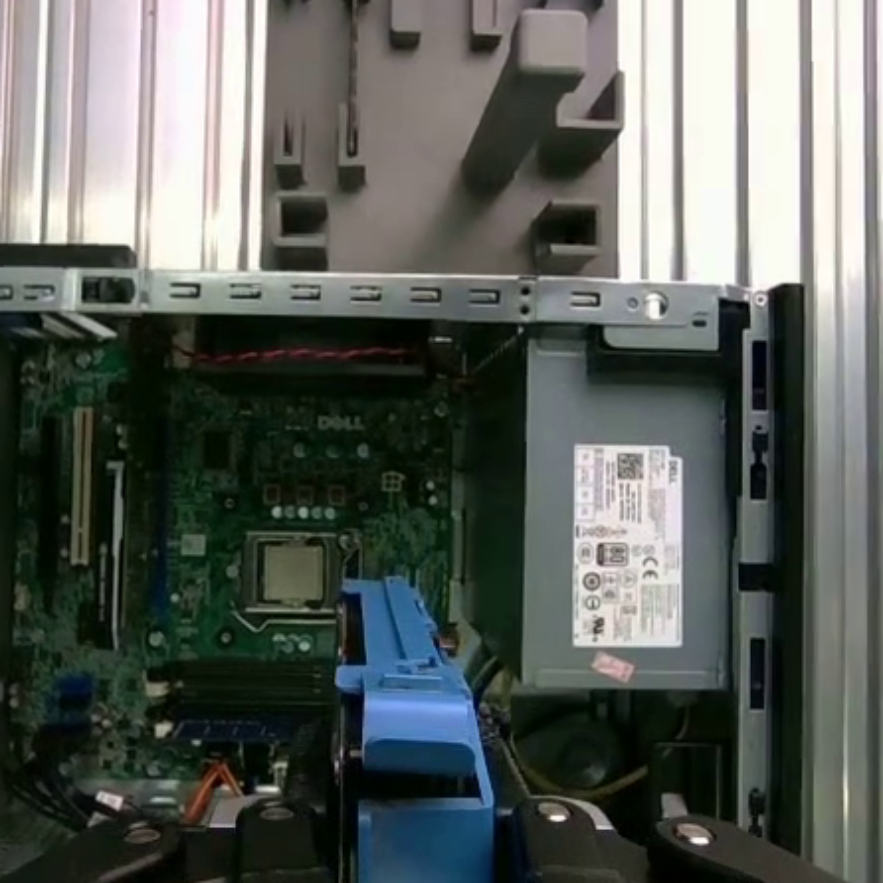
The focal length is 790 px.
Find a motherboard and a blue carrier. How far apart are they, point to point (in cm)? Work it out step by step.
Motherboard: pixel (256, 541), depth ≈ 43.5 cm
Blue carrier: pixel (410, 709), depth ≈ 13.2 cm
Offset in the image plane ≈ 6.2 cm
Depth offset = 43.5 - 13.2 = 30.3 cm
Distance = √(offset in the image plane² + depth offset²) = √(6.2² + 30.3²) = 30.9 cm
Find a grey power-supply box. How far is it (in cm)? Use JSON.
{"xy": [620, 541], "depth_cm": 30.1}
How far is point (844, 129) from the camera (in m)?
0.468
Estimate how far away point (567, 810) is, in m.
0.115
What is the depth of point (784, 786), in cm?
28.5
